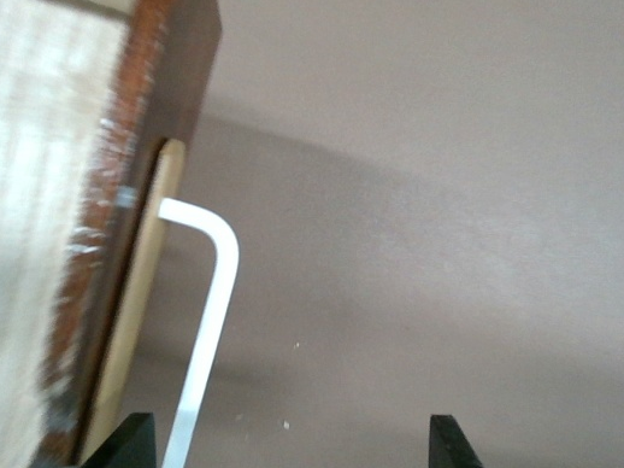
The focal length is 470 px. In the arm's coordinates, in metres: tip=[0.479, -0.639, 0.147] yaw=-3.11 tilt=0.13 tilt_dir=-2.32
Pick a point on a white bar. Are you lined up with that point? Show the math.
White bar: pixel (199, 341)
Spot straight below the gripper: (286, 356)
Offset right in the picture ≈ -0.029 m
Offset up in the picture ≈ 0.038 m
Picture right, in the arm's axes = (cos(yaw), sin(yaw)) = (cos(-3.11), sin(-3.11)) = (-1.000, -0.032)
Picture up, in the arm's axes = (-sin(yaw), cos(yaw)) = (0.032, -1.000)
Move = offset right × picture right + offset up × picture up = -0.029 × (-1.000, -0.032) + 0.038 × (0.032, -1.000) = (0.030, -0.037) m
Goal = tip + move = (0.479, -0.639) + (0.030, -0.037) = (0.509, -0.676) m
Length of the move = √(0.030² + (-0.037)²) = 0.048 m
Lined up (within 0.02 m)? 0.048 ≥ 0.02, so no
